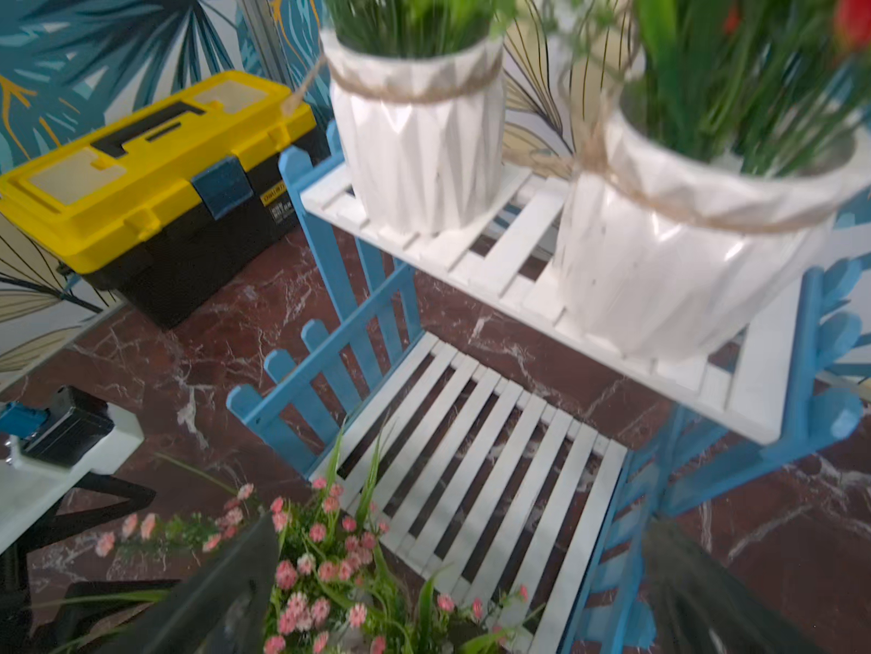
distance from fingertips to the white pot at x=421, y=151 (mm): 147
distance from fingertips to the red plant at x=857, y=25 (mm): 147
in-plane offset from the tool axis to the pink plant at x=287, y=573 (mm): left by 105, down by 137
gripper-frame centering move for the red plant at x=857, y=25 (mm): right by 91, up by 107
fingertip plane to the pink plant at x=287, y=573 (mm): 72
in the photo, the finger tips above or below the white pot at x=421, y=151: below
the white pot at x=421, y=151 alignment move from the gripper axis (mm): left by 19, up by 79
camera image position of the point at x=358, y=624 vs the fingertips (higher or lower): lower
